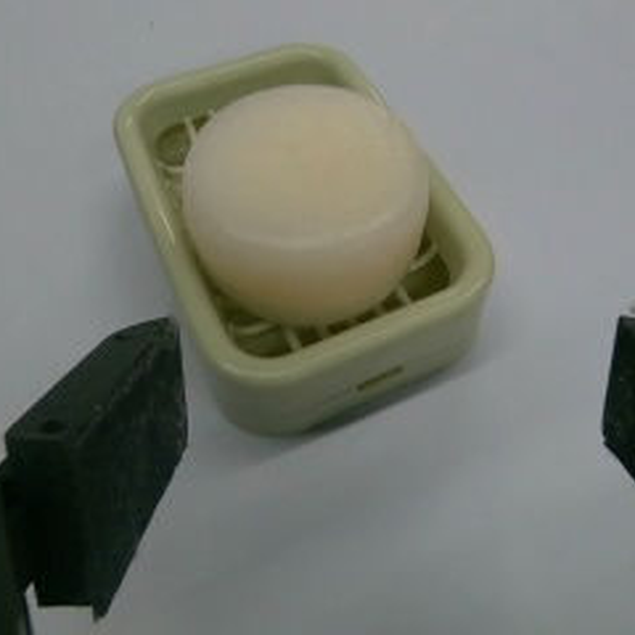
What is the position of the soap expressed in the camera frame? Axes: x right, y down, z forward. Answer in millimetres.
(-8, -29, 143)
